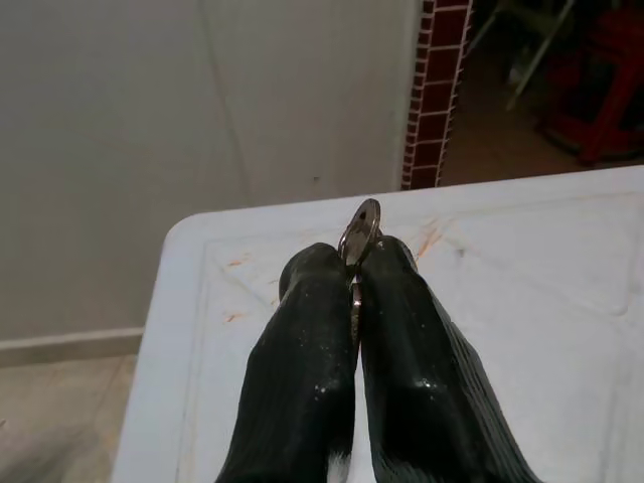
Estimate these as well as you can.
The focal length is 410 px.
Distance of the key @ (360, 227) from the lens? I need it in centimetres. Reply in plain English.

The key @ (360, 227) has a depth from the camera of 9.9 centimetres.

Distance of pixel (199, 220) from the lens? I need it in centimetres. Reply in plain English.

Pixel (199, 220) has a depth from the camera of 27.0 centimetres.

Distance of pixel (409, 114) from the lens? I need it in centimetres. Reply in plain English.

Pixel (409, 114) has a depth from the camera of 63.1 centimetres.

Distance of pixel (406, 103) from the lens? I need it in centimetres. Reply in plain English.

Pixel (406, 103) has a depth from the camera of 62.8 centimetres.

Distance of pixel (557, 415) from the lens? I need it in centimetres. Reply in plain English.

Pixel (557, 415) has a depth from the camera of 16.9 centimetres.

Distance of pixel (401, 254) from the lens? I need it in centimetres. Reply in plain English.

Pixel (401, 254) has a depth from the camera of 8.8 centimetres.

